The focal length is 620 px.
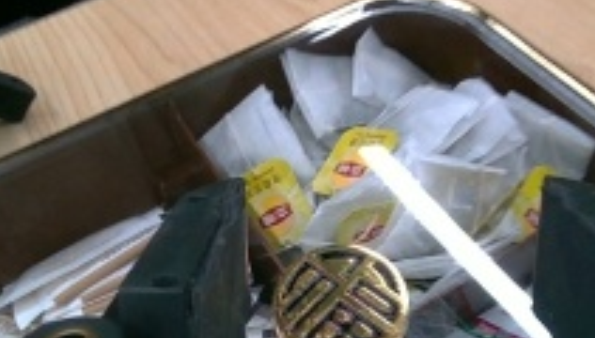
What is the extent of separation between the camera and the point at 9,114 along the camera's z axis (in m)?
0.326

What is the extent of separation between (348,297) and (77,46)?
0.278 meters

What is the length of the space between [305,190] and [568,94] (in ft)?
0.337

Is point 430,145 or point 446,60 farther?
point 446,60

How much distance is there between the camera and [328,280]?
0.500 ft

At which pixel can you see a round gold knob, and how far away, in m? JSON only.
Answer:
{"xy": [345, 308], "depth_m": 0.147}

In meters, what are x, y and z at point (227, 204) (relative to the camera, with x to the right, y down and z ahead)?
(-0.011, 0.006, 0.097)

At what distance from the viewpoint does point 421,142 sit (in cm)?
21.5

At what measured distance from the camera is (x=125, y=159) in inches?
9.66

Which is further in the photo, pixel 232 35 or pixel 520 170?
pixel 232 35

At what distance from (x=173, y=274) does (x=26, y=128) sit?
0.282 meters

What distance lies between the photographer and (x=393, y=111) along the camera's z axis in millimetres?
238

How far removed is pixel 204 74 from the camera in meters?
0.242

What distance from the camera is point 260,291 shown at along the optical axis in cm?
19.5

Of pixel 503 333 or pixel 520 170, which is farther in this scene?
pixel 520 170

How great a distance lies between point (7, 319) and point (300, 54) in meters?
0.147

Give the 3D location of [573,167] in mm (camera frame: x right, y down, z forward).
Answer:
(104, -1, 224)

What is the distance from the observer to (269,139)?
23.7cm
